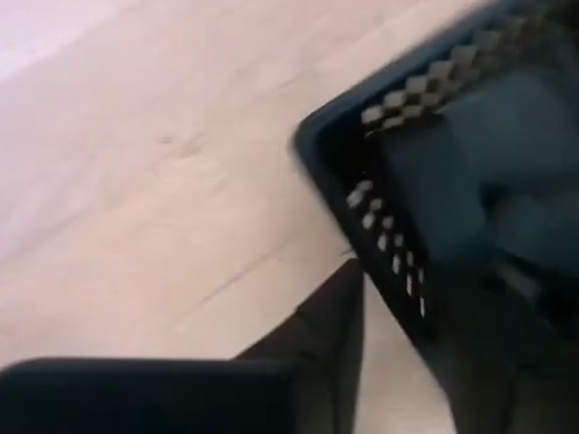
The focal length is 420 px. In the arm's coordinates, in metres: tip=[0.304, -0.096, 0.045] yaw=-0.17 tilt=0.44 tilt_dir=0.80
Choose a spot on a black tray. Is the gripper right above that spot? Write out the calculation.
Black tray: pixel (545, 160)
Spot straight below the gripper: (391, 276)
Offset right in the image ≈ 0.058 m
Offset up in the image ≈ 0.033 m
Image right, in the arm's axes = (cos(yaw), sin(yaw)) = (cos(-0.17), sin(-0.17)) = (0.986, -0.169)
Image up, in the arm's axes = (-sin(yaw), cos(yaw)) = (0.169, 0.986)
Move = offset right × image right + offset up × image up = 0.058 × (0.986, -0.169) + 0.033 × (0.169, 0.986) = (0.063, 0.023) m
Target = tip + move = (0.304, -0.096) + (0.063, 0.023) = (0.367, -0.073) m
Length of the move = √(0.063² + 0.023²) = 0.067 m
Lined up (within 0.02 m)? 0.067 ≥ 0.02, so no
